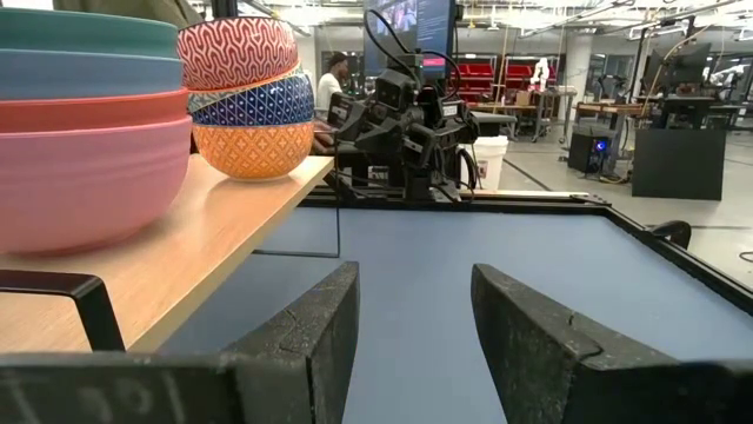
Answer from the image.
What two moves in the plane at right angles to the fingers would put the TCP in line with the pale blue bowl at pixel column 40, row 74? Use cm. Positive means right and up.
[-16.5, 5.4]

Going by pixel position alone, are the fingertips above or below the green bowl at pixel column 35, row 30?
below

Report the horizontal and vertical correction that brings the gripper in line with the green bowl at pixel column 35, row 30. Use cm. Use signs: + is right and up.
[-17.1, 7.4]

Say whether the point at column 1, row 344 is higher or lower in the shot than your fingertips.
lower

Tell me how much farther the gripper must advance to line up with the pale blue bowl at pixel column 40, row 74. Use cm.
8.6

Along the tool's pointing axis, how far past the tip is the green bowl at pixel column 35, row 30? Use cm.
9.7

